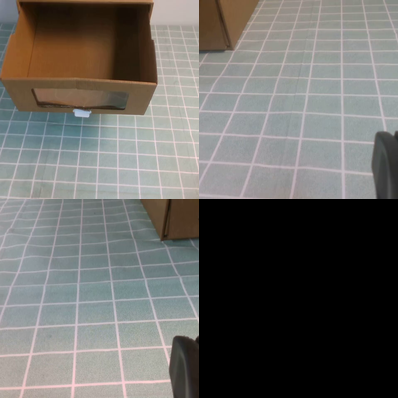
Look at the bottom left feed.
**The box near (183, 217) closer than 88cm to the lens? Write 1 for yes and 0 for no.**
1

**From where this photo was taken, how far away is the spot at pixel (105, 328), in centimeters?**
28.8cm.

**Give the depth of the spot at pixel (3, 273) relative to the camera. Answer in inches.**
15.1in.

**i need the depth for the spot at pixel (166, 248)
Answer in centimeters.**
41.0cm.

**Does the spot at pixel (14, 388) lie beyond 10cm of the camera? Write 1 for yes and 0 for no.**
1

